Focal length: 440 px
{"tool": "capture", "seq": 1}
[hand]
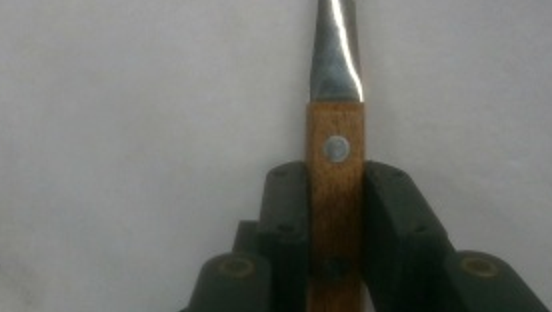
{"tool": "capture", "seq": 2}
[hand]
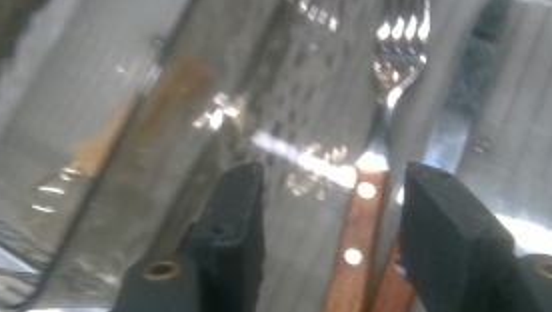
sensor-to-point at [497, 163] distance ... 18.0 centimetres
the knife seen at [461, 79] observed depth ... 19.3 centimetres
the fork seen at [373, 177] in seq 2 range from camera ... 18.3 centimetres
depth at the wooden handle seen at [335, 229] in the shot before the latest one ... 8.3 centimetres
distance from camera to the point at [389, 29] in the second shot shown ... 21.4 centimetres
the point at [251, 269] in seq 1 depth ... 6.5 centimetres
